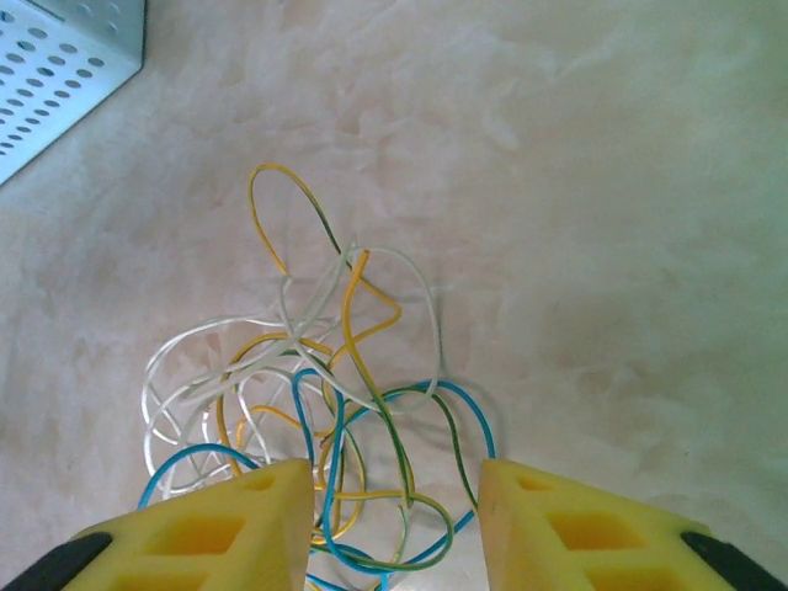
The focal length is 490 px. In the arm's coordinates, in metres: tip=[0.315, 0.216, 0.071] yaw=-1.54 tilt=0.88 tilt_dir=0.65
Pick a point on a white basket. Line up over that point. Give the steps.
White basket: at (69, 52)
Going straight down, the gripper lands at: (512, 459)
Error right in the picture: about -0.244 m
Error up in the picture: about 0.225 m
Picture right, in the arm's axes = (cos(yaw), sin(yaw)) = (cos(-1.54), sin(-1.54)) = (0.031, -1.000)
Picture up, in the arm's axes = (-sin(yaw), cos(yaw)) = (1.000, 0.031)
Move = error right * picture right + error up * picture up = -0.244 * (0.031, -1.000) + 0.225 * (1.000, 0.031) = (0.217, 0.251) m
New position = tip + move = (0.315, 0.216) + (0.217, 0.251) = (0.532, 0.467) m
Length of the move = sqrt(0.217^2 + 0.251^2) = 0.332 m
Lined up before the move (within 0.02 m)? 0.332 >= 0.02, so no
